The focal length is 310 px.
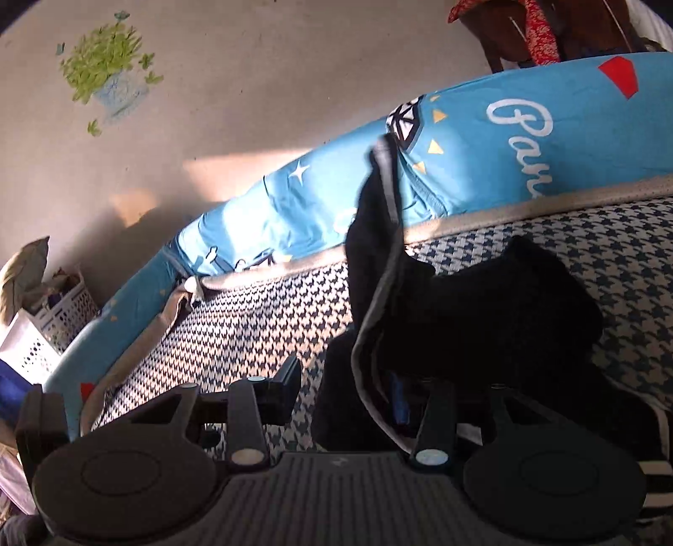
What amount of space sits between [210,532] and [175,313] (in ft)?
2.586

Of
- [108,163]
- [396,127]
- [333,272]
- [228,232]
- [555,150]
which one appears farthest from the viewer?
[108,163]

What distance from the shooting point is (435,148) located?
37.8 cm

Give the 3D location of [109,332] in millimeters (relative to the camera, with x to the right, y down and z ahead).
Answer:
(-565, 99, 618)

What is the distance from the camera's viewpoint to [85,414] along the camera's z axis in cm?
49.8

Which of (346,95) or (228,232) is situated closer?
(228,232)

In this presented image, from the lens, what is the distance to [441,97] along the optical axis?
0.354m

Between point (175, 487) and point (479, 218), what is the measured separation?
1.356 ft

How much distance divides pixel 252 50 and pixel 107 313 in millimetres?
962

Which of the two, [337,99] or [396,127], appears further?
[337,99]

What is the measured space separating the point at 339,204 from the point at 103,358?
653 mm

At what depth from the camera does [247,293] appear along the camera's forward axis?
24.02 inches

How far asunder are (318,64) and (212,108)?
16.40 inches

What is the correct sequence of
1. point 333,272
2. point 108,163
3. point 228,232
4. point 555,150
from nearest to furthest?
1. point 555,150
2. point 333,272
3. point 228,232
4. point 108,163

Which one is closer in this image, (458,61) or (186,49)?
(186,49)

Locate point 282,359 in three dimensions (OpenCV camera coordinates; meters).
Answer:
(-0.074, 0.088, 0.395)

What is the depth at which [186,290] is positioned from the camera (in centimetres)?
76.4

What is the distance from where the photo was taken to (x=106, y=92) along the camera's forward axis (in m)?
0.680

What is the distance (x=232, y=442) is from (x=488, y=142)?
1.363 ft

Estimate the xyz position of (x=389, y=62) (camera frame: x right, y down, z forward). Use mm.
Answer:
(203, -922, 1000)

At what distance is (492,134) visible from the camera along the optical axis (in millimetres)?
328

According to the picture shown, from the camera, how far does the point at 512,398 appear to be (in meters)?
0.077

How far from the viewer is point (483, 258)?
0.322m
